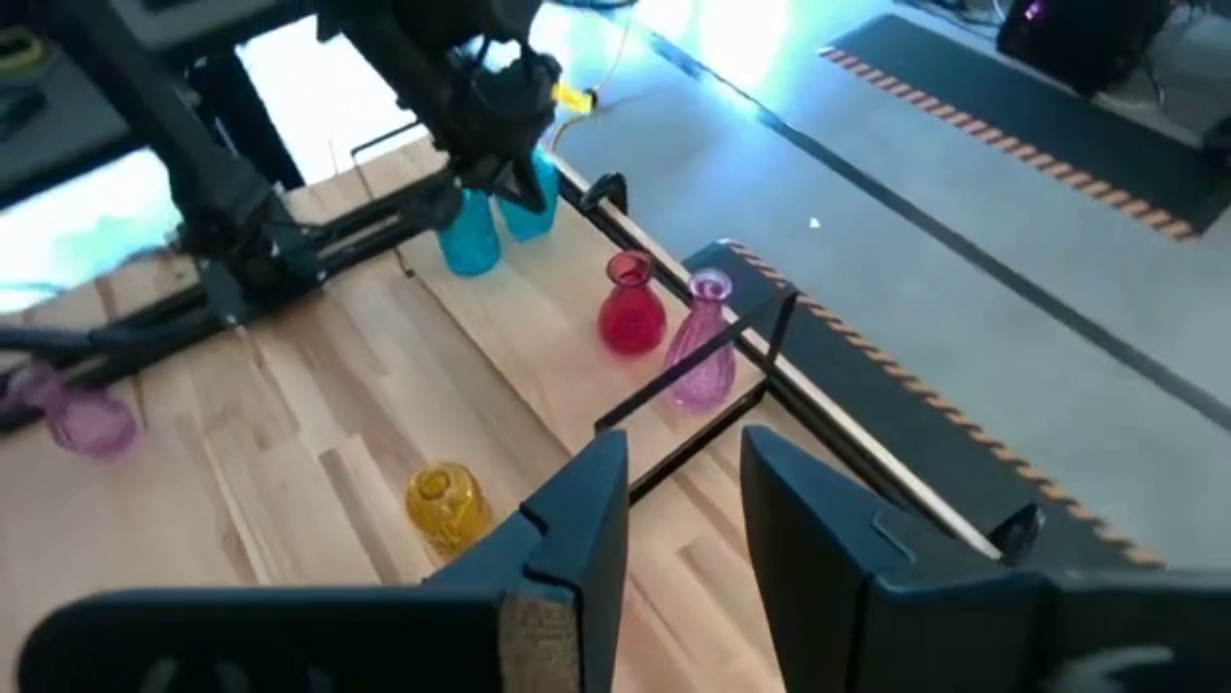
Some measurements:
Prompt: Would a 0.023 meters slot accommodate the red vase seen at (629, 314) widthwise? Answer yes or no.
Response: No.

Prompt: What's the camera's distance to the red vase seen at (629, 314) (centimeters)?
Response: ~59.0 centimeters.

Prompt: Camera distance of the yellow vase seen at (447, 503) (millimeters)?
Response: ~497 millimeters.

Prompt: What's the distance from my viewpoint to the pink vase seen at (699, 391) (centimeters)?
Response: ~57.4 centimeters.

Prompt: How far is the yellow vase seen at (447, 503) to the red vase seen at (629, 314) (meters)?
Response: ~0.232 meters.

